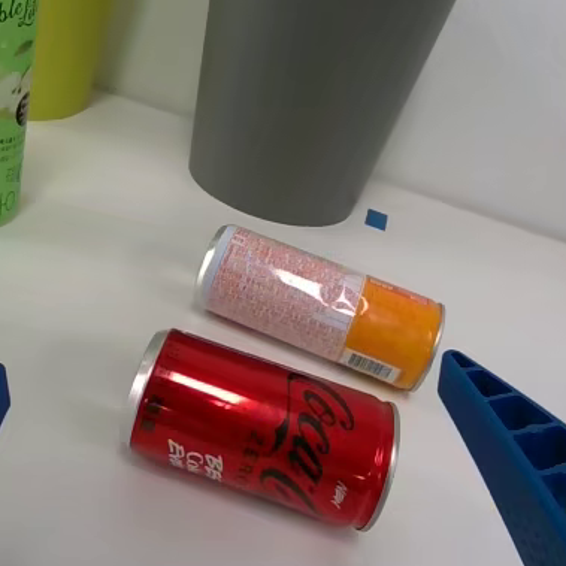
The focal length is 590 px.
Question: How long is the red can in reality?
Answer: Approximately 10.4 cm.

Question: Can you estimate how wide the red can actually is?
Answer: Approximately 5.1 cm.

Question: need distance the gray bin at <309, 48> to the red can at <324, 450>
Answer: Approximately 27.5 cm.

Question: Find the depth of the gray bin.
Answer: Approximately 40.6 cm.

